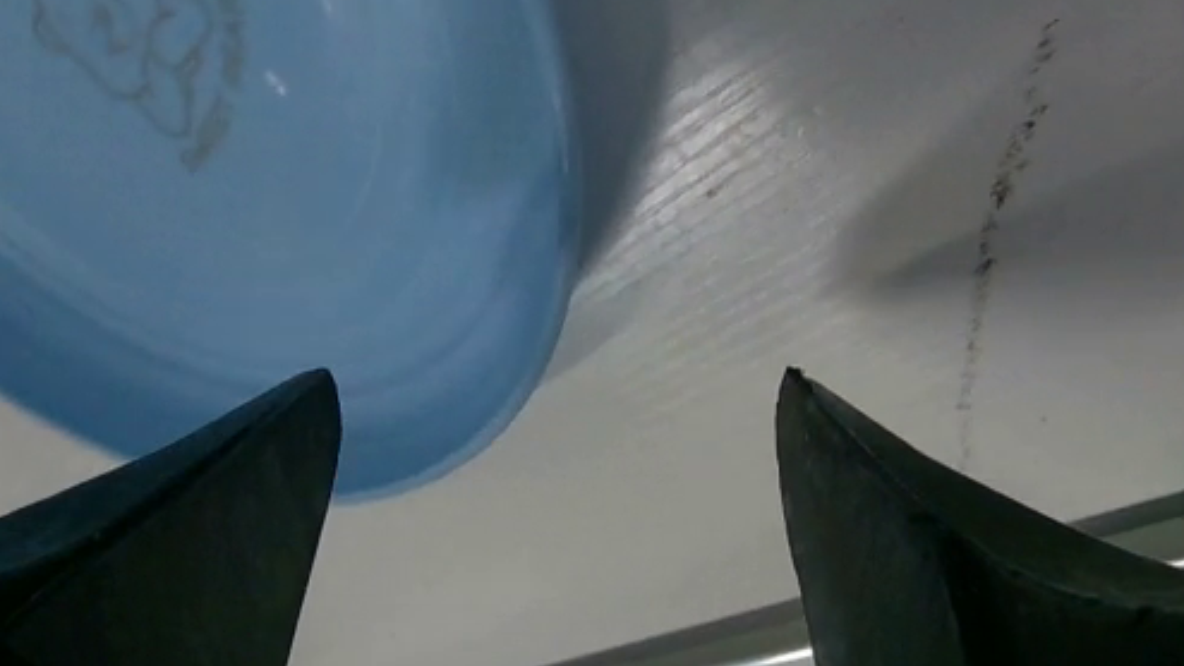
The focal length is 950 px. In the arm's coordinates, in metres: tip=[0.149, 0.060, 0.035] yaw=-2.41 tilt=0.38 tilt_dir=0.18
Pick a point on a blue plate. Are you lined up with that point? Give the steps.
Blue plate: pixel (188, 109)
Spot straight below the gripper: (618, 277)
Gap right in the picture ≈ -0.088 m
Gap up in the picture ≈ 0.020 m
Picture right, in the arm's axes = (cos(yaw), sin(yaw)) = (cos(-2.41), sin(-2.41)) = (-0.744, -0.668)
Picture up, in the arm's axes = (-sin(yaw), cos(yaw)) = (0.668, -0.744)
Move = gap right · picture right + gap up · picture up = -0.088 · (-0.744, -0.668) + 0.020 · (0.668, -0.744) = (0.079, 0.044) m
Goal = tip + move = (0.149, 0.060) + (0.079, 0.044) = (0.228, 0.104) m
Length of the move = √(0.079² + 0.044²) = 0.090 m
Lined up (within 0.02 m)? 0.090 ≥ 0.02, so no
